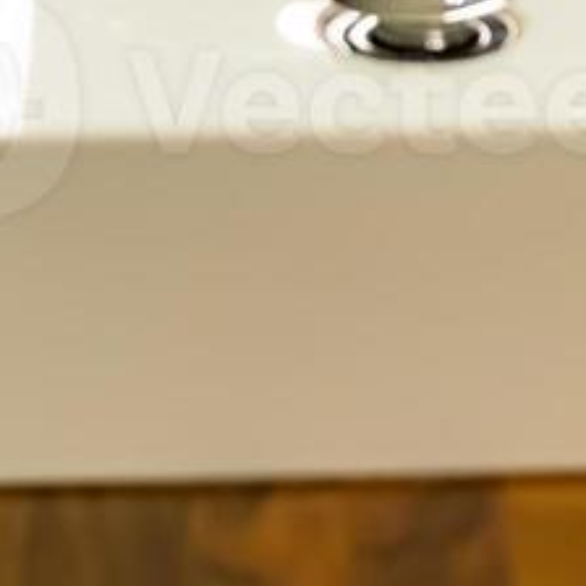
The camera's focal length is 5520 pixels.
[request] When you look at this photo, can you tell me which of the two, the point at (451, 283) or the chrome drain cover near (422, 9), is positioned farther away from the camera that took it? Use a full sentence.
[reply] When the point at (451, 283) and the chrome drain cover near (422, 9) are compared by camera distance, the farther is the chrome drain cover near (422, 9).
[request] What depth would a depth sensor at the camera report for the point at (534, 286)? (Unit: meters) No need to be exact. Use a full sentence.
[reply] Seen from the camera, the point at (534, 286) lies at a depth of 1.6 m.
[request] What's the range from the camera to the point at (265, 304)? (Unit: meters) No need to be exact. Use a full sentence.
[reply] The point at (265, 304) lies at roughly 1.6 m from the camera.
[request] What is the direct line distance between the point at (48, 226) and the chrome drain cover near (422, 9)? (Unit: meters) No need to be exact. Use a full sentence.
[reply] The straight-line distance between the point at (48, 226) and the chrome drain cover near (422, 9) is 0.3 m.
